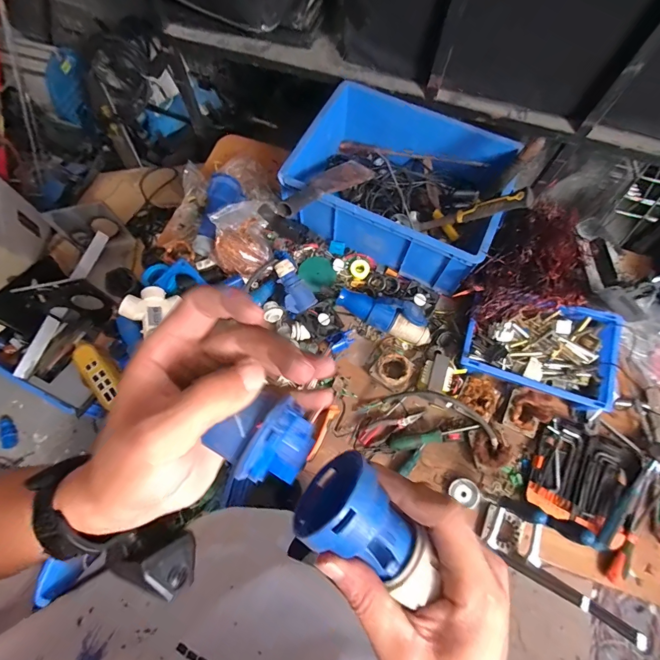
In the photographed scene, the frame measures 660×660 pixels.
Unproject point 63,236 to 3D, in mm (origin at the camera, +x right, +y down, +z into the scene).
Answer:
(-930, -324, 1256)

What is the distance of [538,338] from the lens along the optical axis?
0.784 metres

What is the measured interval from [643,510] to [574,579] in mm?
917

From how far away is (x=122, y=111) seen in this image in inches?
55.96

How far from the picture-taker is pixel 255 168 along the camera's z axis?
3.360 feet

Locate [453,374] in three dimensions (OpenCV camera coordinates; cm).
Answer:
(26.8, 9.8, 78.3)

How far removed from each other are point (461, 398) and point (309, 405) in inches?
25.97

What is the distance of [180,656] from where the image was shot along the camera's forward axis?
0.256 metres

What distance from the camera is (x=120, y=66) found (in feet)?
4.599

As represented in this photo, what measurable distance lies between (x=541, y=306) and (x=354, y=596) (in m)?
0.791

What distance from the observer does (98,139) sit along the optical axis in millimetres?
1666

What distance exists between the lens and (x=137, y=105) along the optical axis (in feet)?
4.600

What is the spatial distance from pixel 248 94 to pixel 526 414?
166.5 centimetres

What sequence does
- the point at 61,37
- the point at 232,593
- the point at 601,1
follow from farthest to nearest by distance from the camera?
the point at 61,37
the point at 601,1
the point at 232,593

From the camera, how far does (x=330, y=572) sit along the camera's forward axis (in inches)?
6.77

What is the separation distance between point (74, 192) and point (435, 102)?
1363mm

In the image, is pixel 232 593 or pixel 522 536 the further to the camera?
pixel 522 536

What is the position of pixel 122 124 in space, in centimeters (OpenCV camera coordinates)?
(-82.6, -82.0, 143.5)

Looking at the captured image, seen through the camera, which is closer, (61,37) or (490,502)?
(490,502)

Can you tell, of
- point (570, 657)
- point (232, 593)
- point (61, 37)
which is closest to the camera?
point (232, 593)

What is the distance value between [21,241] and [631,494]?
1.772 m

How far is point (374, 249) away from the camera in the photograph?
0.883 metres

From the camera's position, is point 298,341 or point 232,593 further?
point 298,341
